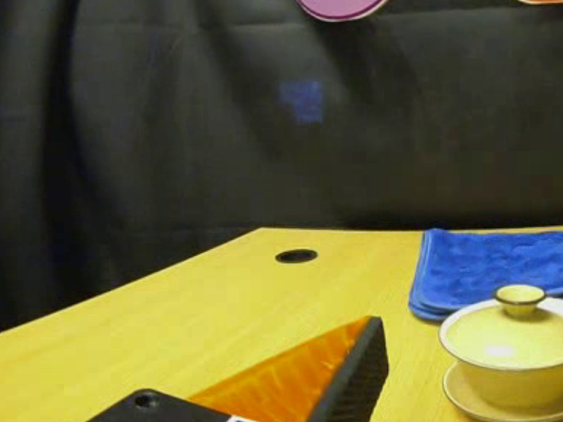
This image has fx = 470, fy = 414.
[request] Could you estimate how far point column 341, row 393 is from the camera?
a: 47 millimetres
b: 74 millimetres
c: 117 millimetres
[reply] c: 117 millimetres
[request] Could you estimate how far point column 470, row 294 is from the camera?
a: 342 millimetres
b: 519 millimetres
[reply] a: 342 millimetres
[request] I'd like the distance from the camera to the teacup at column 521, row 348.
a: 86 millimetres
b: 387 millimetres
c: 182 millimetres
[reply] c: 182 millimetres
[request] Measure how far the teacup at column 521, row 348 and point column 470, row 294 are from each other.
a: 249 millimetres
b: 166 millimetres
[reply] b: 166 millimetres
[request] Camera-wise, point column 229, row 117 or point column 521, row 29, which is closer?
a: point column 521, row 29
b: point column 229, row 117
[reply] a: point column 521, row 29
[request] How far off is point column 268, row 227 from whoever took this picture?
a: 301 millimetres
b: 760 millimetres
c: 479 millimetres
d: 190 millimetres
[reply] b: 760 millimetres
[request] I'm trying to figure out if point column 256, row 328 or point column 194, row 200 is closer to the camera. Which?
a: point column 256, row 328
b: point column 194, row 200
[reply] a: point column 256, row 328
